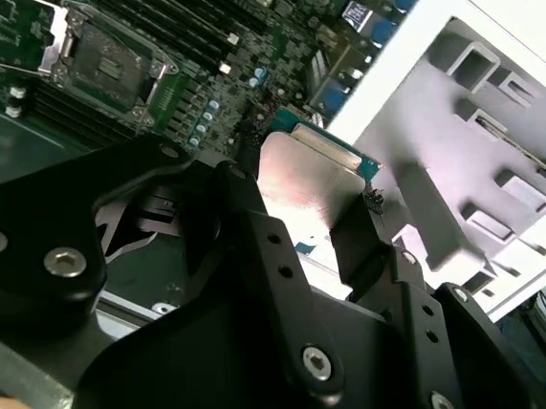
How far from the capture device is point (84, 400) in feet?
0.168

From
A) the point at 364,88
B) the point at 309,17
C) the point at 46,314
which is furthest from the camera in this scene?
the point at 309,17

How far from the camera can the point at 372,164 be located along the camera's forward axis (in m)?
0.141

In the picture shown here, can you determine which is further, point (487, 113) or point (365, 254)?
point (487, 113)

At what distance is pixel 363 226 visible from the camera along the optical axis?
0.449 ft

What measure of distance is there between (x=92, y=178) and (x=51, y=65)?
300 millimetres

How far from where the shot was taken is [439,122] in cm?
35.2

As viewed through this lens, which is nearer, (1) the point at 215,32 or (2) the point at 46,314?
(2) the point at 46,314

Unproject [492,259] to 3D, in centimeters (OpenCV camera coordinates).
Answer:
(25.8, 6.5, 44.0)

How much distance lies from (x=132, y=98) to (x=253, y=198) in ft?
0.923

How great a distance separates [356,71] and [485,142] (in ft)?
0.704

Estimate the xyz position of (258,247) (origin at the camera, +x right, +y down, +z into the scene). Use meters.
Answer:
(-0.003, 0.009, 0.081)

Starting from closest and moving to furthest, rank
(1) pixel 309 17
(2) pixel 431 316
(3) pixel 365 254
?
(2) pixel 431 316
(3) pixel 365 254
(1) pixel 309 17

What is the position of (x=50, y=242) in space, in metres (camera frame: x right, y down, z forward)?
(-0.039, 0.007, 0.065)

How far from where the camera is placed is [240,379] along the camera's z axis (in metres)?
0.063

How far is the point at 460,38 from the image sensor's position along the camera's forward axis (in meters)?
0.298

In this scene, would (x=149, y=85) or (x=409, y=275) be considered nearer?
(x=409, y=275)

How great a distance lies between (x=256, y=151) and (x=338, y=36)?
0.155 metres

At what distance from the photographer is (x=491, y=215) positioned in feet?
1.309

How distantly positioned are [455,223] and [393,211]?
104mm

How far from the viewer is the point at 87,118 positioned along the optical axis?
350 millimetres

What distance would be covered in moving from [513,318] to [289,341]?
1.365m

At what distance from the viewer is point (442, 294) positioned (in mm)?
109
